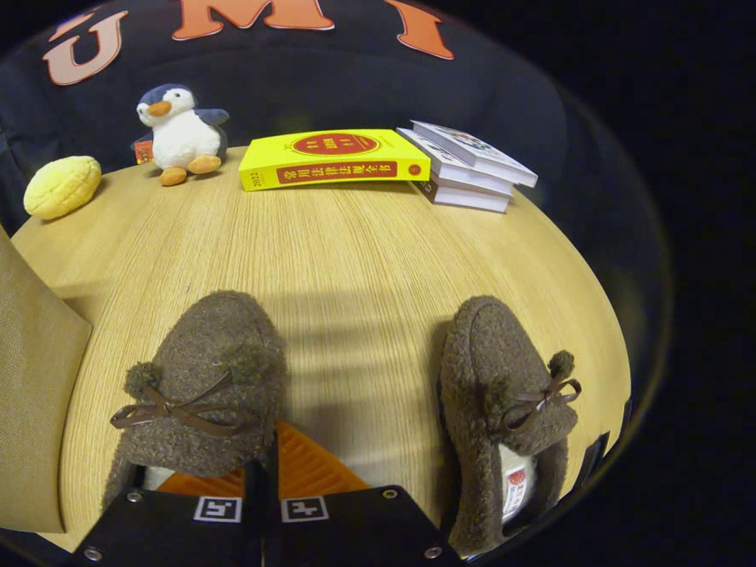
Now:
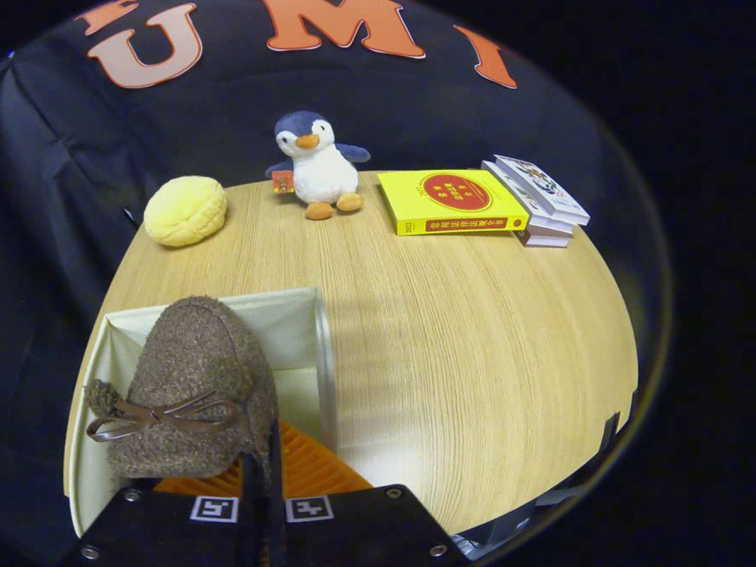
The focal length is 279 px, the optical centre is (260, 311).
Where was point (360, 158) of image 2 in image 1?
[217, 119]
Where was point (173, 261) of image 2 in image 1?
[47, 233]
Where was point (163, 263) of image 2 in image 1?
[41, 236]
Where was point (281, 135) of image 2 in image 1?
[139, 107]
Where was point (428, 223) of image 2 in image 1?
[280, 173]
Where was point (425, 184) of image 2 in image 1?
[299, 141]
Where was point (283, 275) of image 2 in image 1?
[107, 236]
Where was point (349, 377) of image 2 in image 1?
[108, 336]
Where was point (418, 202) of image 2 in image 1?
[277, 155]
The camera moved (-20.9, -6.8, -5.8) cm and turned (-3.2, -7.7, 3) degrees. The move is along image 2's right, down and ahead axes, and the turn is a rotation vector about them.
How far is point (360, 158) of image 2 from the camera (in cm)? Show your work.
Same point in image 1: (217, 119)
Lens distortion: too large to triangulate
Estimated depth ≈ 38.5 cm
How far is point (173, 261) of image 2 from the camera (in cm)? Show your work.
Same point in image 1: (47, 233)
Lens distortion: too large to triangulate
Estimated depth ≈ 49.1 cm
